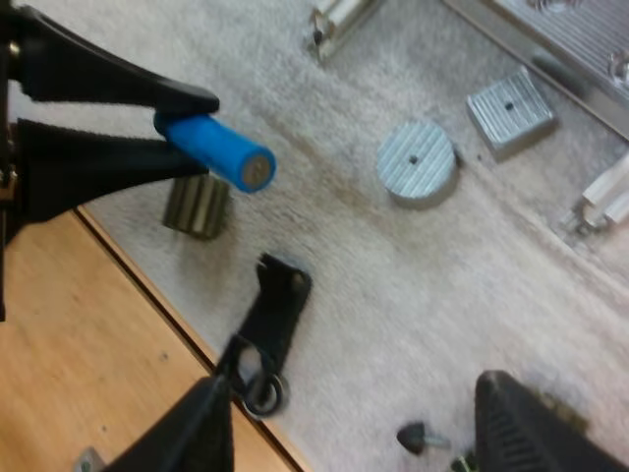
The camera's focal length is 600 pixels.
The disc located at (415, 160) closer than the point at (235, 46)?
yes

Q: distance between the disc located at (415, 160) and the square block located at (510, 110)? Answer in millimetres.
I'd say 63 millimetres.

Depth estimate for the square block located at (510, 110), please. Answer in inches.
Looks like 14.3 inches.

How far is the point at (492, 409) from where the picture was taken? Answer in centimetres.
Depth: 10.2 centimetres.

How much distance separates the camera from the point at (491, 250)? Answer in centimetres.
That's 37.7 centimetres.

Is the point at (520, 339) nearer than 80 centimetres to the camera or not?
yes

